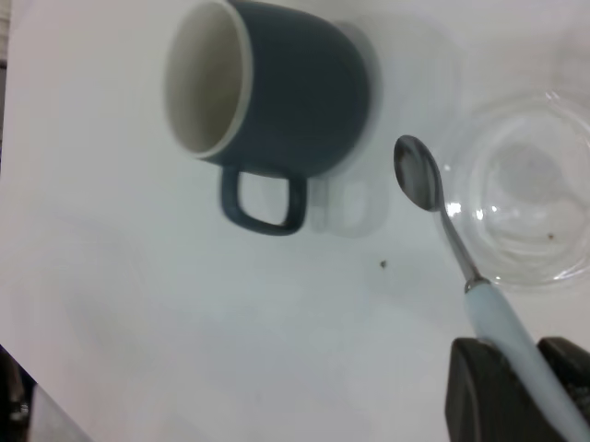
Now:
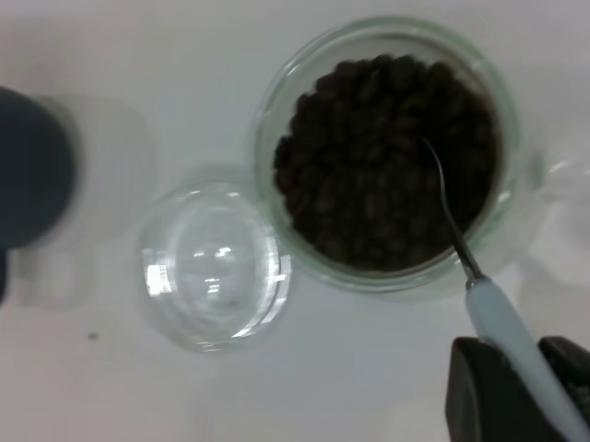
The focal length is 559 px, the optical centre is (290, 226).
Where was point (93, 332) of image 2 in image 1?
[384, 260]
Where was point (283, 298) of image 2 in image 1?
out of view
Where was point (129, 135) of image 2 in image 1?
[429, 54]
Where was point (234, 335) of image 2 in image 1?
[550, 273]
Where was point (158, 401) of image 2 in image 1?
[453, 336]
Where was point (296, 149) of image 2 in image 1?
out of view
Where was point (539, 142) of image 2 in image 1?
out of view
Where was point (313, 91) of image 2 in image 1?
out of view
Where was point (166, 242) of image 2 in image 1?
[469, 166]
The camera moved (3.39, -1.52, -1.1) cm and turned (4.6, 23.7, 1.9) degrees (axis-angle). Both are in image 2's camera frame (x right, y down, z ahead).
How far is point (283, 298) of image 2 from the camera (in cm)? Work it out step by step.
Same point in image 1: out of view, so can't triangulate
Depth by eye ≈ 27.4 cm
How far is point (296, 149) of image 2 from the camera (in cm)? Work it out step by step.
Same point in image 1: out of view, so can't triangulate
Depth by eye ≈ 20.2 cm
